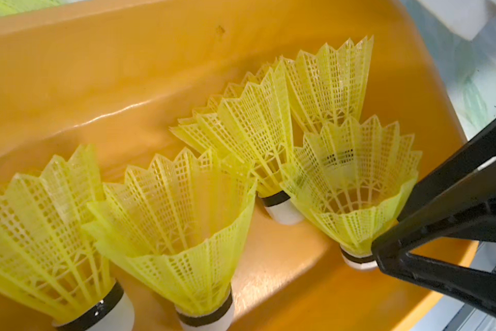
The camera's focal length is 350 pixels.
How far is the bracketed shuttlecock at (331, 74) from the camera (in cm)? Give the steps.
Real span ≈ 4.0 cm
Endpoints: (326, 44), (339, 122)
Apparent span = √((339 − 326)² + (122 − 44)²) = 79 px
Distance from the camera = focal length × real span ÷ apparent span = 350 × 4.0 ÷ 79 = 17.7 cm
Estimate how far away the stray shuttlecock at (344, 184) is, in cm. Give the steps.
Real span ≈ 6.4 cm
Endpoints: (322, 231), (377, 118)
Apparent span = √((377 − 322)² + (231 − 118)²) = 126 px
Distance from the camera = focal length × real span ÷ apparent span = 350 × 6.4 ÷ 126 = 17.8 cm
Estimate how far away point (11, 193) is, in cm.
10.8
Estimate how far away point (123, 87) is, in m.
0.171
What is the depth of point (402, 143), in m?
0.184
